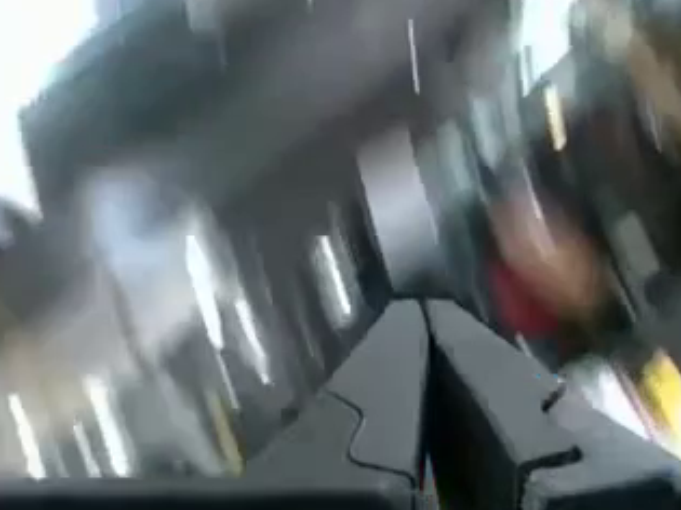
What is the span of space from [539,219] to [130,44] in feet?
5.824

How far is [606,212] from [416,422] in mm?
2937

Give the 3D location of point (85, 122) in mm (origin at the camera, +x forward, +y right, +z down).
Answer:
(2723, -989, -518)

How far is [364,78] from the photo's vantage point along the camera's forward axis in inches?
112.15

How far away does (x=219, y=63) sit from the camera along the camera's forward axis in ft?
9.225

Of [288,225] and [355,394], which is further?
[288,225]

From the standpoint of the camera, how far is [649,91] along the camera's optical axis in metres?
2.898

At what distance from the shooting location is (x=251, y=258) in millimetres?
2732

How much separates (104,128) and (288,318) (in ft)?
3.376

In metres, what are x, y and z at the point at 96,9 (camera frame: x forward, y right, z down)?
(2.764, -0.974, -0.979)

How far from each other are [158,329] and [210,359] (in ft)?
0.734

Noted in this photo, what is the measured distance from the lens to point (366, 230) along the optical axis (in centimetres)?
277.4

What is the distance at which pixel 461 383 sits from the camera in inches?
3.12

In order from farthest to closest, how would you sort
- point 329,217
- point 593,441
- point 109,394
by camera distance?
point 329,217 → point 109,394 → point 593,441

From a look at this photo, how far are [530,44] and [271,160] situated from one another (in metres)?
1.199

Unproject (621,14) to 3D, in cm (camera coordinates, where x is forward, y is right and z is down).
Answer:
(292.5, 121.4, -104.1)

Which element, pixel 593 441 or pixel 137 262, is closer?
pixel 593 441

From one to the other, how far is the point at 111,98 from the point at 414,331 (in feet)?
9.424

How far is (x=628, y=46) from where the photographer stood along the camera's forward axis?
291.3 centimetres

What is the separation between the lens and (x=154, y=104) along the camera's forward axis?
276.9 cm

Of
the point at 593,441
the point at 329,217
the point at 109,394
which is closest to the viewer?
the point at 593,441

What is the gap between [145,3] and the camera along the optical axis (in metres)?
2.803

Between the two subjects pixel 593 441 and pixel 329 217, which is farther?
pixel 329 217
